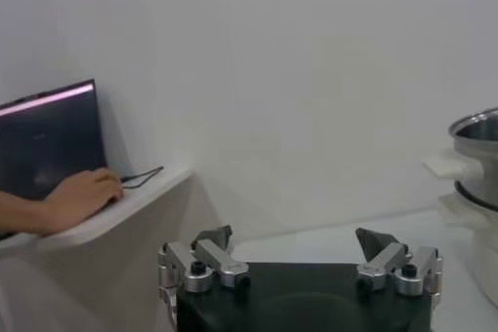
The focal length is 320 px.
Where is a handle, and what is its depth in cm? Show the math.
Pixel: (450, 166)
Edge pixels: (424, 161), (481, 168)
Apparent size = sqrt((481 - 424)**2 + (168 - 161)**2) = 57 px
True size ~ 6.7 cm
Distance from the camera = focal length * true size / apparent size = 320 * 6.7 / 57 = 37.6 cm
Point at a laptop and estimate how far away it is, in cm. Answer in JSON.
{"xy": [40, 143], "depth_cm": 75.2}
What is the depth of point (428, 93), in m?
0.635
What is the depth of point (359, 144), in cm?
67.9
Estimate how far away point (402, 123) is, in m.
0.656
